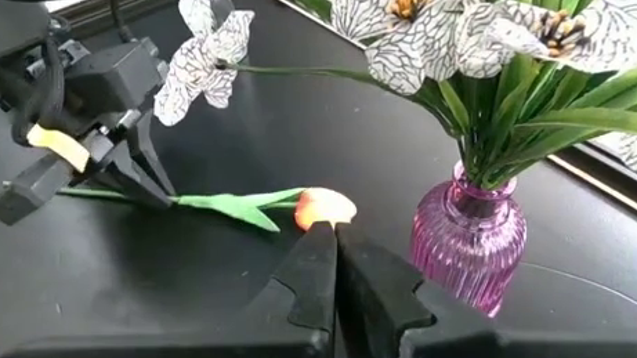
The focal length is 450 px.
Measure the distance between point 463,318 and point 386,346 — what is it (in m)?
0.012

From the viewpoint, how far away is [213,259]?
1.156ft

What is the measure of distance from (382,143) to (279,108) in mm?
117

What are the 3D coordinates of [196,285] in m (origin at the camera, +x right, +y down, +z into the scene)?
(-0.092, 0.080, 0.337)

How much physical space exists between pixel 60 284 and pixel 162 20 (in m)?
0.411

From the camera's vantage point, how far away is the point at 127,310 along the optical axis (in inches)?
12.82

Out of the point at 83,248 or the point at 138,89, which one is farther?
the point at 83,248

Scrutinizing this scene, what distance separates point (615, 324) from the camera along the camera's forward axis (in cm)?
30.8

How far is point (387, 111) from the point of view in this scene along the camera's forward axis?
0.459 meters

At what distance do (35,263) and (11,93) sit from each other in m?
0.145

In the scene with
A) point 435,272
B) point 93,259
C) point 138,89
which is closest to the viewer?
point 435,272

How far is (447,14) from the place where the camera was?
0.359 feet

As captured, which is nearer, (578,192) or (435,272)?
(435,272)

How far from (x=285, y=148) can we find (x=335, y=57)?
0.528 ft

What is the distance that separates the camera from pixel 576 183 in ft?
1.273

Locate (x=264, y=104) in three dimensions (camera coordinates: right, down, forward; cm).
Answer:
(-5.8, -8.1, 47.7)

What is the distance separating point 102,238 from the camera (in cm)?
37.0

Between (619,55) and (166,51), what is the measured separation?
55.4cm

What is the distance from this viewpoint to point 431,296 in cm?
7.0

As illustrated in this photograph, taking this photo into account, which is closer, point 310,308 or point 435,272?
point 310,308

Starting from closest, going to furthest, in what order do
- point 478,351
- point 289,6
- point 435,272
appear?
point 478,351 < point 435,272 < point 289,6

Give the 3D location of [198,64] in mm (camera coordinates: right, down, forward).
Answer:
(-31, -29, 111)

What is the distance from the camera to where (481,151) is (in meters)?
0.183
